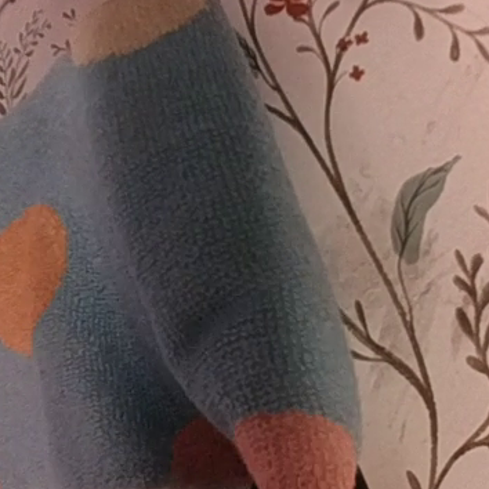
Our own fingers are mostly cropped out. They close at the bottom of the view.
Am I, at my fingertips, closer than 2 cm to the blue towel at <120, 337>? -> nope
